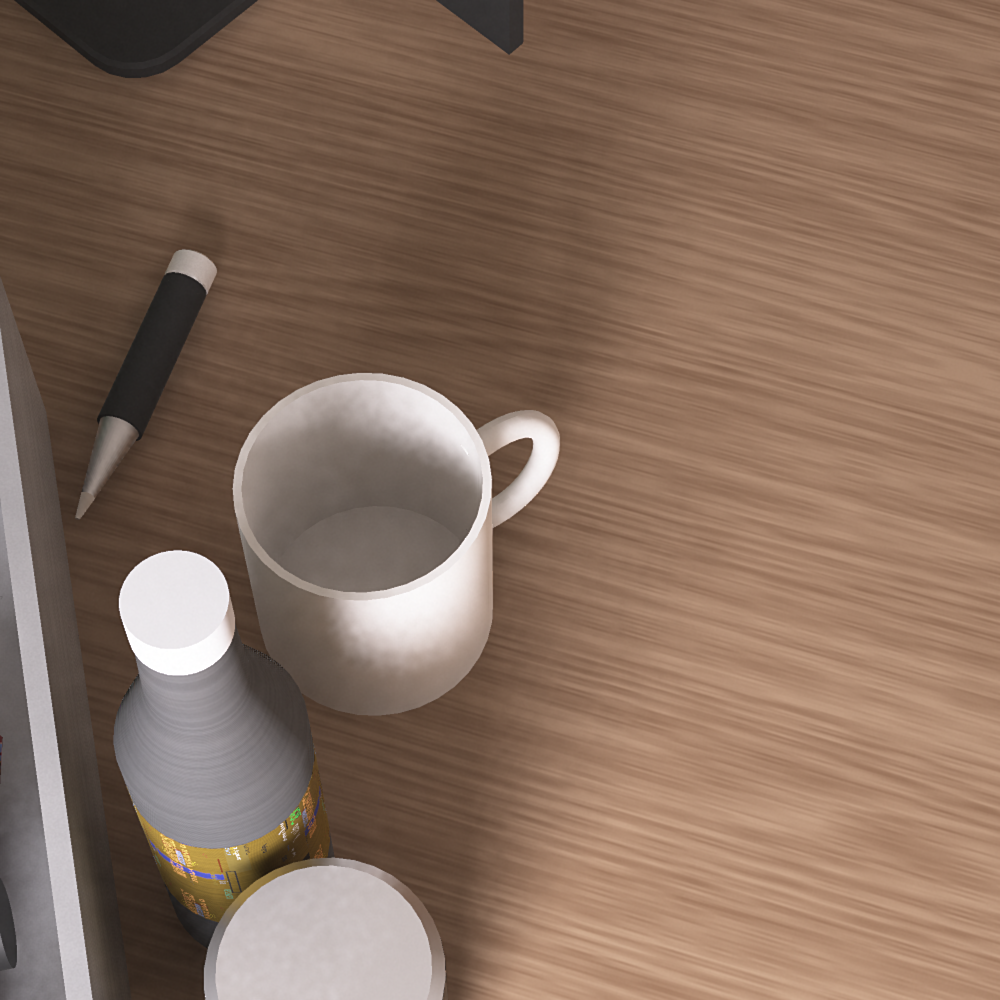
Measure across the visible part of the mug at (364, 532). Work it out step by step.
Real span ≈ 10.2 cm
Endpoints: (233, 481), (492, 582)
Apparent span = √((492 − 233)² + (582 − 481)²) = 278 px
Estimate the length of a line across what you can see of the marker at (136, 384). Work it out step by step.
Real span ≈ 1.8 cm
Endpoints: (117, 376), (159, 395)
Apparent span = √((159 − 117)² + (395 − 376)²) = 46 px
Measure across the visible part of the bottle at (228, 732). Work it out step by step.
Real span ≈ 5.9 cm
Endpoints: (122, 774), (304, 703)
Apparent span = √((304 − 122)² + (774 − 703)²) = 195 px
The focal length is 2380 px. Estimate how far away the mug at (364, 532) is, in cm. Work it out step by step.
Depth = focal length × real span / apparent span = 2380 × 10.2 / 278 = 87.3 cm
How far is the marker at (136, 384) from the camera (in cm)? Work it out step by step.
Depth = focal length × real span / apparent span = 2380 × 1.8 / 46 = 93.1 cm
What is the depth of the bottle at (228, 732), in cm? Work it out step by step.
Depth = focal length × real span / apparent span = 2380 × 5.9 / 195 = 72.0 cm
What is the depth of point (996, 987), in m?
0.834
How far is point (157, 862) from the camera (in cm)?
78.8
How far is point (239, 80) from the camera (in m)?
1.021
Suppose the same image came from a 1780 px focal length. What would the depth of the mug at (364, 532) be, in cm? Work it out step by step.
Depth = focal length × real span / apparent span = 1780 × 10.2 / 278 = 65.3 cm
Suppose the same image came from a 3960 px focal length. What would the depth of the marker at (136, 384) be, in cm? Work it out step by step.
Depth = focal length × real span / apparent span = 3960 × 1.8 / 46 = 155.0 cm
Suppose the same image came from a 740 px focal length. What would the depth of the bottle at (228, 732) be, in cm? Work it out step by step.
Depth = focal length × real span / apparent span = 740 × 5.9 / 195 = 22.4 cm
